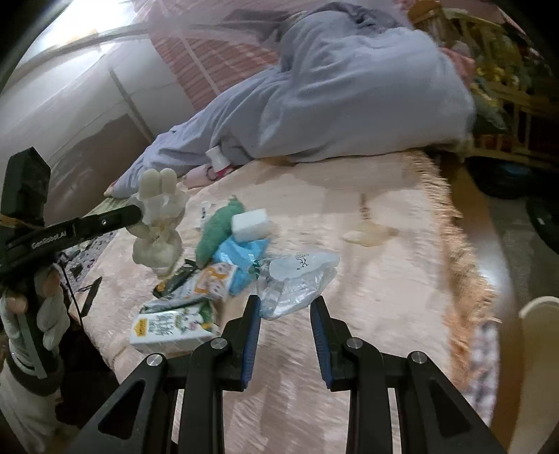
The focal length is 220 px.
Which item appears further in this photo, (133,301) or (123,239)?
(123,239)

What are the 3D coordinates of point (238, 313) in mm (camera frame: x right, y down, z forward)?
(-54, 82, 256)

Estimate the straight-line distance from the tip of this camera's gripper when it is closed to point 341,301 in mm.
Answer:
96

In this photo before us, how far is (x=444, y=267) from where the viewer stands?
169 mm

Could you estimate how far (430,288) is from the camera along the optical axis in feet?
0.555

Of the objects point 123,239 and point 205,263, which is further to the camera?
point 123,239

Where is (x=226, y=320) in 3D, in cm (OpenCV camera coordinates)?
(-6.9, 9.2, 25.7)

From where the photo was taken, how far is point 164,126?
63.83 inches

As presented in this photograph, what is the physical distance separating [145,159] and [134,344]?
967 mm

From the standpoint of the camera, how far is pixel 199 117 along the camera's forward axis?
0.549 metres

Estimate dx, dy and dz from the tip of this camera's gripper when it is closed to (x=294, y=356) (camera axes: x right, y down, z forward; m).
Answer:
(0.011, 0.064, 0.053)

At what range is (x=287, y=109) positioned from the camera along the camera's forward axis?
0.923 feet

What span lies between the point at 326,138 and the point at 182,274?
12.04 inches

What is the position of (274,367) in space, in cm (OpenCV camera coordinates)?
(-0.6, 11.4, 18.3)

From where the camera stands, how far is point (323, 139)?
0.293 m

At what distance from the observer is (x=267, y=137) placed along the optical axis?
0.362 m

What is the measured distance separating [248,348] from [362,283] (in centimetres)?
15.9

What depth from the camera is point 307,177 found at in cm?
37.3

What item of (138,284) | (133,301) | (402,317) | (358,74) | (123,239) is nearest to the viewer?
(402,317)

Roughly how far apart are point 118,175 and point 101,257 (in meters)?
1.171

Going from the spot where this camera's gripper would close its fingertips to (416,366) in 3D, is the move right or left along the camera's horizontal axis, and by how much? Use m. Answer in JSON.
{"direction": "right", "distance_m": 0.047}

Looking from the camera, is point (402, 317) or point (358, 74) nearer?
point (402, 317)

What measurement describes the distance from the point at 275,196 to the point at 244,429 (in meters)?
0.369

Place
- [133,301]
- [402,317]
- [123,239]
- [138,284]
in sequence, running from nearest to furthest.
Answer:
1. [402,317]
2. [133,301]
3. [138,284]
4. [123,239]

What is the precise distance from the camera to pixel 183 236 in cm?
47.0

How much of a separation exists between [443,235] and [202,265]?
342 millimetres

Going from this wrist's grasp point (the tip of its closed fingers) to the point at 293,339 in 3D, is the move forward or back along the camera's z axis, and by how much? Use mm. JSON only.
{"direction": "forward", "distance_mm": 67}
